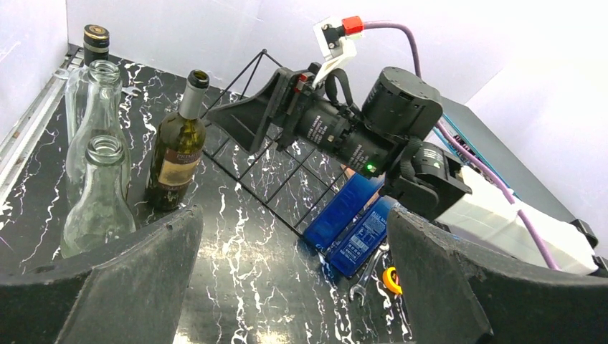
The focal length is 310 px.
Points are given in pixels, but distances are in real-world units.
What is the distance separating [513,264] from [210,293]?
1.744ft

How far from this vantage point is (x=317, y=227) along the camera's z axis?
678mm

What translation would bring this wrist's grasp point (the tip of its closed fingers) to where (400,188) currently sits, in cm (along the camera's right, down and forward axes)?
(11.1, -0.3, 18.0)

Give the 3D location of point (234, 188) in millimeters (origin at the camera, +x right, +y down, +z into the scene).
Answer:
(-146, 29, 705)

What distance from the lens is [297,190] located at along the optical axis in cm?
79.3

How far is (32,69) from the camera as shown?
619 mm

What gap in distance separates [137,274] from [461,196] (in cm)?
32.1

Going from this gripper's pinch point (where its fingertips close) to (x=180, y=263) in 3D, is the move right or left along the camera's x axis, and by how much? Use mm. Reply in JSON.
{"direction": "left", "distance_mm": 45}

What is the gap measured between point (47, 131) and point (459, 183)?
70.3cm

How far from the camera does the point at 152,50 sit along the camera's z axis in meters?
0.807

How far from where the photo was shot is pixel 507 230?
345mm

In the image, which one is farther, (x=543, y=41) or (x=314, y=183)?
(x=543, y=41)

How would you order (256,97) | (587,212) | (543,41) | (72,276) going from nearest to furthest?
(72,276)
(256,97)
(587,212)
(543,41)

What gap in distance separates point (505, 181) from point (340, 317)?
42.1 centimetres

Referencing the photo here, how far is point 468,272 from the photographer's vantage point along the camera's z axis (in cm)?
7.9

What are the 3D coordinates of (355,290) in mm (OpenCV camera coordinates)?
(127, 253, 678)

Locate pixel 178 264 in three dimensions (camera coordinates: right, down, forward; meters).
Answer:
(-0.047, 0.035, 0.121)

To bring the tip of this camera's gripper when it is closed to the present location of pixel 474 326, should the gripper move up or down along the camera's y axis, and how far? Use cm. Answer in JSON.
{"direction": "down", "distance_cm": 2.0}

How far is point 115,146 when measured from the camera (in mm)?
286

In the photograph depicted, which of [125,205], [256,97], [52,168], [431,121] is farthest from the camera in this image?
[52,168]

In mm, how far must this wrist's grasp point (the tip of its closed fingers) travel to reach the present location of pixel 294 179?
667

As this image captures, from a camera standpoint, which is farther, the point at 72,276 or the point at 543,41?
the point at 543,41

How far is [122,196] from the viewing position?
34.0 cm

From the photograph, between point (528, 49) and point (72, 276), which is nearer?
point (72, 276)

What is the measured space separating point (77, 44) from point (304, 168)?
656mm

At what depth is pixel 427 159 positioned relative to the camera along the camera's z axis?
341 millimetres

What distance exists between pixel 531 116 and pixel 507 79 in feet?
0.526
